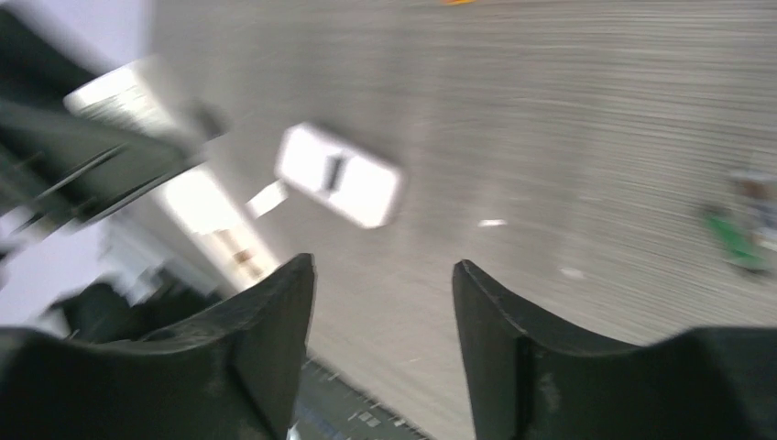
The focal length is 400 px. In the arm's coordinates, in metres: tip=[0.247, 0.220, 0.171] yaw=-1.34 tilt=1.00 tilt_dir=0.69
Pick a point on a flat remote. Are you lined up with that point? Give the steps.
Flat remote: at (336, 177)
Spot straight below the gripper: (514, 239)
Error right in the image ≈ -0.151 m
Error up in the image ≈ 0.050 m
Image right, in the arm's axes = (cos(yaw), sin(yaw)) = (cos(-1.34), sin(-1.34)) = (0.229, -0.973)
Image up, in the arm's axes = (-sin(yaw), cos(yaw)) = (0.973, 0.229)
Move = error right × image right + error up × image up = -0.151 × (0.229, -0.973) + 0.050 × (0.973, 0.229) = (0.014, 0.158) m
New position = tip + move = (0.247, 0.220) + (0.014, 0.158) = (0.261, 0.378) m
Distance to move = √(0.014² + 0.158²) = 0.159 m
Lined up (within 0.02 m)? 0.159 ≥ 0.02, so no
